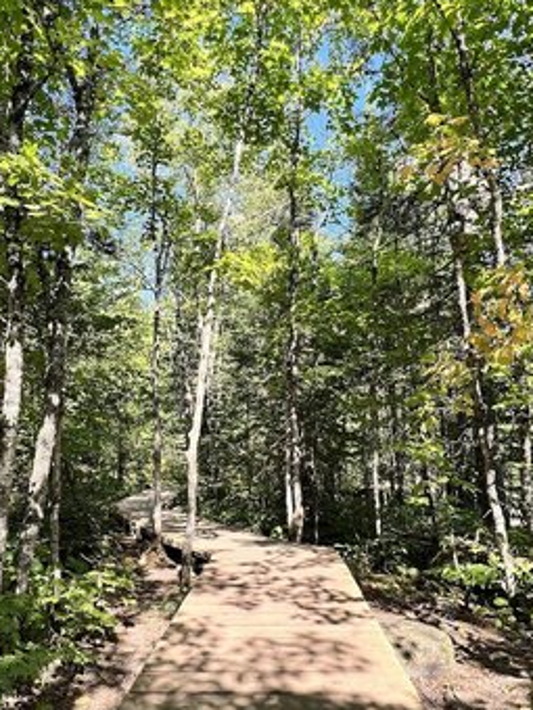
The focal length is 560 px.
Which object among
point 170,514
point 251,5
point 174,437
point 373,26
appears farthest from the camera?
point 174,437

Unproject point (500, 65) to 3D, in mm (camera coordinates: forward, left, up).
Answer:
(8187, -3248, 4026)

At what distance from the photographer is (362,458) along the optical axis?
17.5 m

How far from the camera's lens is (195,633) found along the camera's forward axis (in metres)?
5.63

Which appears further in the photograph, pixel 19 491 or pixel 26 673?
pixel 19 491

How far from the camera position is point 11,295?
6.08 meters

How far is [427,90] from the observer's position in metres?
7.87

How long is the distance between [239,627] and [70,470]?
324 inches

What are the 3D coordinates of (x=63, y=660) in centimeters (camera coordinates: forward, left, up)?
(590, 223, -336)

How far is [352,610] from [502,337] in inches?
135

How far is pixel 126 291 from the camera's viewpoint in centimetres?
1720

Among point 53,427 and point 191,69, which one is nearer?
point 53,427

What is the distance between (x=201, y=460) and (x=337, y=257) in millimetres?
9434

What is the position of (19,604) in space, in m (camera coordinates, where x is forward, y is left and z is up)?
(5.34, 2.45, -2.48)

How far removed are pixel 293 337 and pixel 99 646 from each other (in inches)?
292

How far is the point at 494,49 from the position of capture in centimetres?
809

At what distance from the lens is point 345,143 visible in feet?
46.0

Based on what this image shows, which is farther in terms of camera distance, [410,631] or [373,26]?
[373,26]

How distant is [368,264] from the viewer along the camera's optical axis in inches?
539

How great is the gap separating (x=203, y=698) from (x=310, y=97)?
37.5ft

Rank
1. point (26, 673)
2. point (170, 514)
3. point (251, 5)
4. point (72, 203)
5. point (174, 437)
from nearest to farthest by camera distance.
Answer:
point (26, 673) < point (72, 203) < point (251, 5) < point (170, 514) < point (174, 437)

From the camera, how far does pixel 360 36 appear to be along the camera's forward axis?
496 inches

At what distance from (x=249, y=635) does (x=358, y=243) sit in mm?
13934
